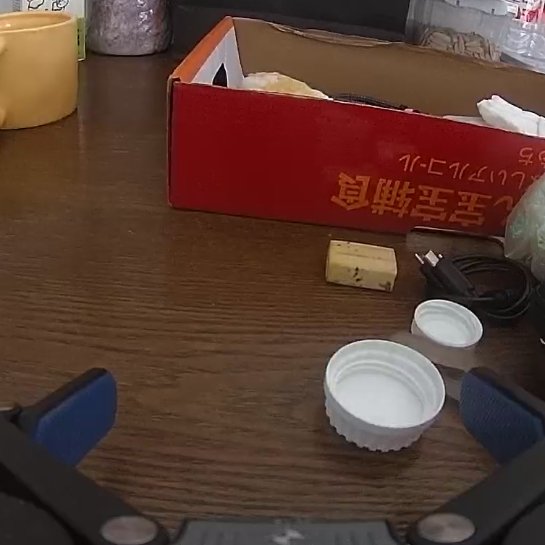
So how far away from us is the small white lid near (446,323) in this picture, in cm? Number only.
21.6
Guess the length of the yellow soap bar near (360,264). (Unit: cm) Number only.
3.3
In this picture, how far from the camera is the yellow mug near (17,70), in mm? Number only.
336
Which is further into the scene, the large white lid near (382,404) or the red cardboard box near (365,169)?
red cardboard box
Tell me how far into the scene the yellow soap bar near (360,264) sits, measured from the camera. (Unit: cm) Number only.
24.1
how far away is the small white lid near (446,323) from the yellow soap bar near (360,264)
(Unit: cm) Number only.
4.8
